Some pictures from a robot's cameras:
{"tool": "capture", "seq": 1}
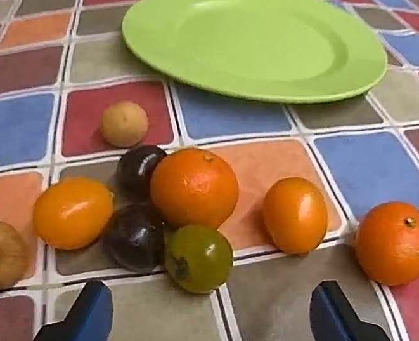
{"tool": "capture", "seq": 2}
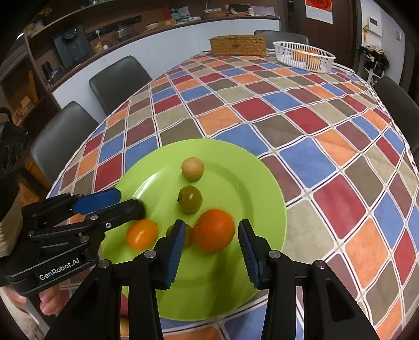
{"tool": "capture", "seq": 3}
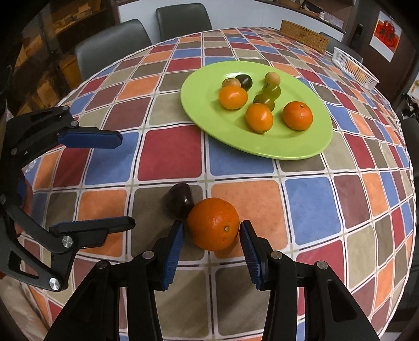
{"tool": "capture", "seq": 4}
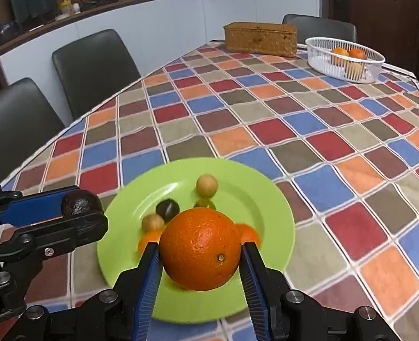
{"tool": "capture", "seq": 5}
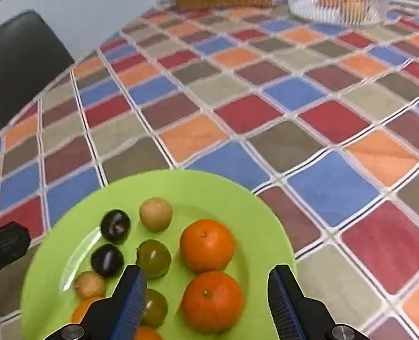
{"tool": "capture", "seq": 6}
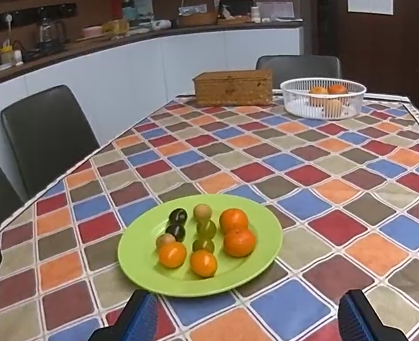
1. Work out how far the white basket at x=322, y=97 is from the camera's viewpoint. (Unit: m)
0.855 metres
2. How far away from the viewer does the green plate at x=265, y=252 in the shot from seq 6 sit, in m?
0.407 metres
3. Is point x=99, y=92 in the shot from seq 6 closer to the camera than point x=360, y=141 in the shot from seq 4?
no
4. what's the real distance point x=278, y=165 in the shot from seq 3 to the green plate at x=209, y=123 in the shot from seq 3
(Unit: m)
0.087 metres
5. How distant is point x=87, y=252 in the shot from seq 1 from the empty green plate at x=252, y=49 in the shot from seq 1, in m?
0.212 metres
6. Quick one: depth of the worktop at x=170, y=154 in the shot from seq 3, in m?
0.166 metres
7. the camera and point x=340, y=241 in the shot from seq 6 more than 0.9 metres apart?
no
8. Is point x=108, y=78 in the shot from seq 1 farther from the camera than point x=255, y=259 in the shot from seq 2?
yes
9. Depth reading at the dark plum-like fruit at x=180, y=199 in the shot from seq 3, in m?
0.124 metres
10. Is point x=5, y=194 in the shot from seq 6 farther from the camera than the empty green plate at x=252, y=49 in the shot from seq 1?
yes
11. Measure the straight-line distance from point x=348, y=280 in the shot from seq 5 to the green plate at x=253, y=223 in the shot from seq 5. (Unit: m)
0.086 metres
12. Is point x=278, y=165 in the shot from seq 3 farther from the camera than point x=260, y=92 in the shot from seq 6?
no
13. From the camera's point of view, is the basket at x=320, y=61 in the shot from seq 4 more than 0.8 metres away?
no
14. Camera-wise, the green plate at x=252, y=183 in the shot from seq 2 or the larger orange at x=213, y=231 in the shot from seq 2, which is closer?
the larger orange
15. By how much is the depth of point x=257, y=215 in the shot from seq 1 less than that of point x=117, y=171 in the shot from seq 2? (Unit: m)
0.055 metres
